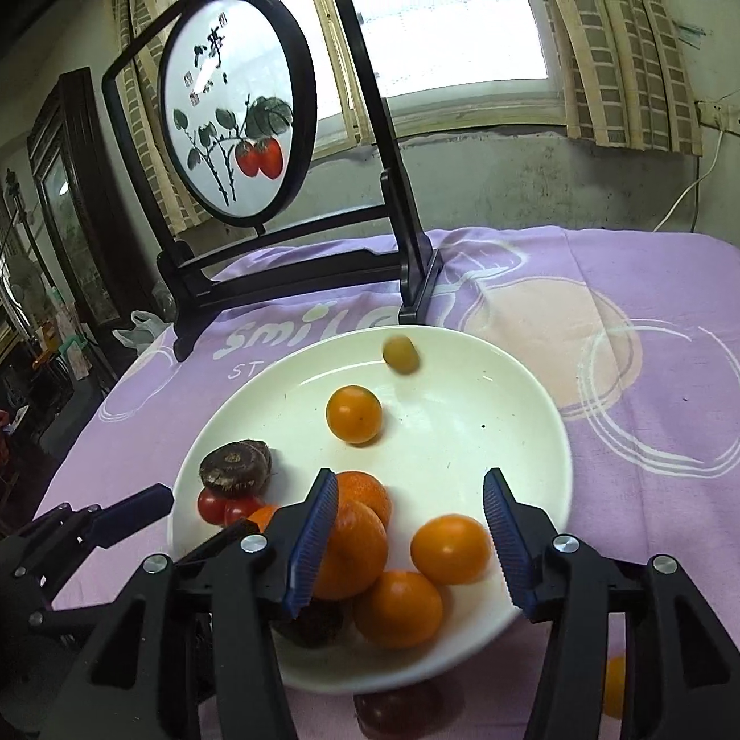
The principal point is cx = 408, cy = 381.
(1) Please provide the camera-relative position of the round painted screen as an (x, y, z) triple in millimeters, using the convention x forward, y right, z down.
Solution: (232, -174, -268)
